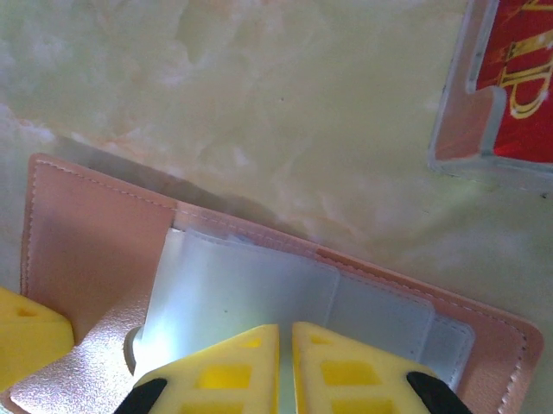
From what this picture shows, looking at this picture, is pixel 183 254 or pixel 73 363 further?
pixel 73 363

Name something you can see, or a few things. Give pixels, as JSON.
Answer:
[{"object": "clear tray", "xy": [451, 113]}]

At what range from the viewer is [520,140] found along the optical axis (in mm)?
62

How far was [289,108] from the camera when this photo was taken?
9.8cm

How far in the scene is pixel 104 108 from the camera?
118 mm

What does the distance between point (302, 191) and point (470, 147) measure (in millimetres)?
46

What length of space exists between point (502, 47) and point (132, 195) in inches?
4.19

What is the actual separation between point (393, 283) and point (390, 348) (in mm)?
17

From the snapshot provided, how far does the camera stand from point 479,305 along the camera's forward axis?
8.5 cm

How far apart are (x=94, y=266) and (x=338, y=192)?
86 mm

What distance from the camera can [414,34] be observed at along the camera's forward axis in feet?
0.287

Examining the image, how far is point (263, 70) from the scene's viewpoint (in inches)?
3.93

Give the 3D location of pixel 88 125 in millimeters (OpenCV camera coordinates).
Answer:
(-68, -30, 120)

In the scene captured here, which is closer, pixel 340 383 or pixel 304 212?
pixel 340 383

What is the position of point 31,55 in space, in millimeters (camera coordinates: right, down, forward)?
(-94, -58, 126)

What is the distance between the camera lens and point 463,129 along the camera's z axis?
0.228 feet

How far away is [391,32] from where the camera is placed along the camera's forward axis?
0.292ft

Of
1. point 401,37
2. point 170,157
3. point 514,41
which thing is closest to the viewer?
point 514,41
